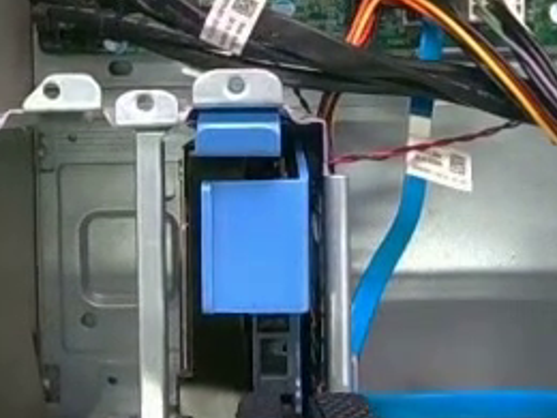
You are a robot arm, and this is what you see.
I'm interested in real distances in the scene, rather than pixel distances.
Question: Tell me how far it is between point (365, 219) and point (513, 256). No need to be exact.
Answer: 6 cm.

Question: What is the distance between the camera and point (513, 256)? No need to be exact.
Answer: 33 cm.

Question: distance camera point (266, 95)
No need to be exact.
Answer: 16 cm.

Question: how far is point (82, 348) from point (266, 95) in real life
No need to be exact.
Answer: 19 cm.

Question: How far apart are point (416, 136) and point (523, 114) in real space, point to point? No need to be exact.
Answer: 3 cm.

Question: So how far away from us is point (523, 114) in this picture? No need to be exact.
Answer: 26 cm.

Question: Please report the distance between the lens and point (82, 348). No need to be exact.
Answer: 33 cm.

